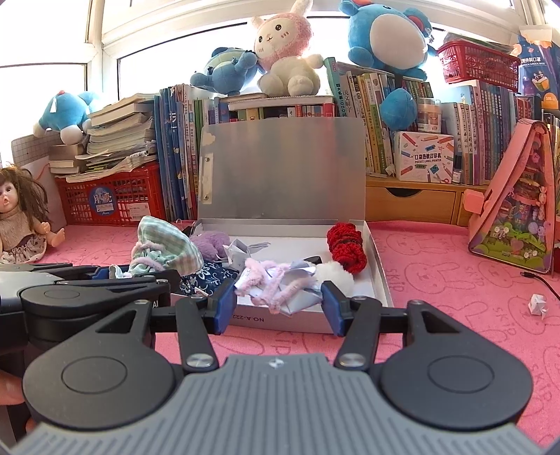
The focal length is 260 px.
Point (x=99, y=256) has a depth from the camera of 41 cm.
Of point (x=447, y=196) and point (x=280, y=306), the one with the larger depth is point (x=447, y=196).
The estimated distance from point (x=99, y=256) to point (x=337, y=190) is 46 cm.
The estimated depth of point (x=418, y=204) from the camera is 45 cm.
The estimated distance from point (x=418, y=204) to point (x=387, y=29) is 36 cm.
